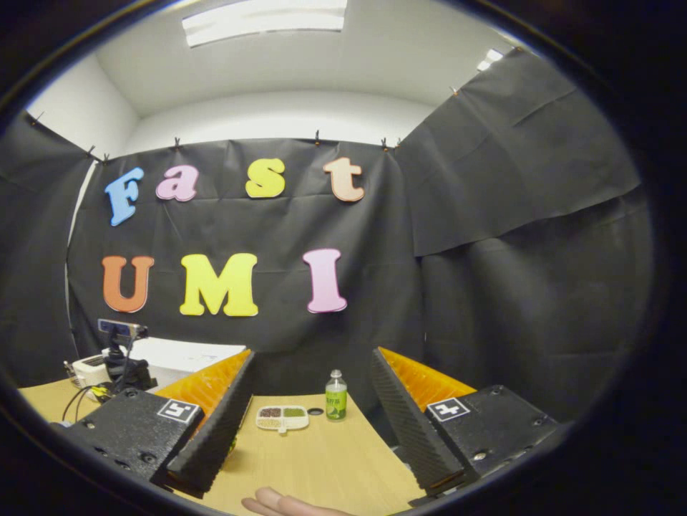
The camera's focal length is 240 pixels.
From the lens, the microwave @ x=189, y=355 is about 0.53 m away.
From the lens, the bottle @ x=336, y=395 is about 0.53 m away.
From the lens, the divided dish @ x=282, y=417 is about 0.53 m away.
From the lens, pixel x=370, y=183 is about 1.11 m away.
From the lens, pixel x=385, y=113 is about 1.67 m away.
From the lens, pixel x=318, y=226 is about 1.01 m away.
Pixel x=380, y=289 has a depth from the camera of 0.99 m.
